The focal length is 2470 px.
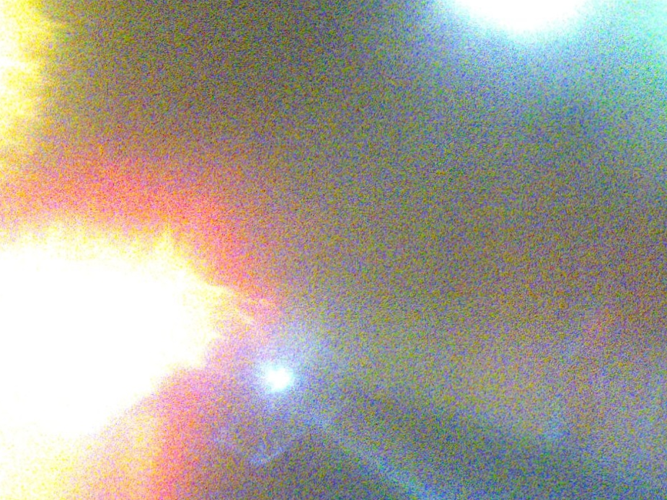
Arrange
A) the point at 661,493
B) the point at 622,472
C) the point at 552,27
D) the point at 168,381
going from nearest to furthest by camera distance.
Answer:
1. the point at 661,493
2. the point at 622,472
3. the point at 552,27
4. the point at 168,381

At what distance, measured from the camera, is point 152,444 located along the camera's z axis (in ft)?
96.0

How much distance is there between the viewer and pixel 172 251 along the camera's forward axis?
29.3 metres

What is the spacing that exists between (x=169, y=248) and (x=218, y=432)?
2.26 meters

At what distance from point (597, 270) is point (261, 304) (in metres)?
9.55

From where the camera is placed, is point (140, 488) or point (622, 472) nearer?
point (622, 472)

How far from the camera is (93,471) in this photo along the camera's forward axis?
1146 inches

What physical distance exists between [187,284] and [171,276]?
273 mm

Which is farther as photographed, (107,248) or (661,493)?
(107,248)

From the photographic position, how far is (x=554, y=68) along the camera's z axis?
20.2 metres

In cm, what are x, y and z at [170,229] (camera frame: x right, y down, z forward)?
(-195, -25, 2950)

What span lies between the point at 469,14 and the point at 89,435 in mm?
10833

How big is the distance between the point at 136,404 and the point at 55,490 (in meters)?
1.39

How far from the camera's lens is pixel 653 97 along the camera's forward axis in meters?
18.0

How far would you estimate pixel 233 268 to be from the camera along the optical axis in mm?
29503

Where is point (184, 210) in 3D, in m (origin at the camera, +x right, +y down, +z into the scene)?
(-1.78, -0.47, 29.44)

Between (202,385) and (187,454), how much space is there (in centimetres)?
85

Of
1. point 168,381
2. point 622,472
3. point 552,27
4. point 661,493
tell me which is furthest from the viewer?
point 168,381

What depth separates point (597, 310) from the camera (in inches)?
809

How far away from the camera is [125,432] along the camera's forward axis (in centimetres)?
2928

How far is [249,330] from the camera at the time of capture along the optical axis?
29.4m

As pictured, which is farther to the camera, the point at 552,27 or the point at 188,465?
the point at 188,465

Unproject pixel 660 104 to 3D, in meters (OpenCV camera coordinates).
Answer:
(2.35, -1.04, 18.01)
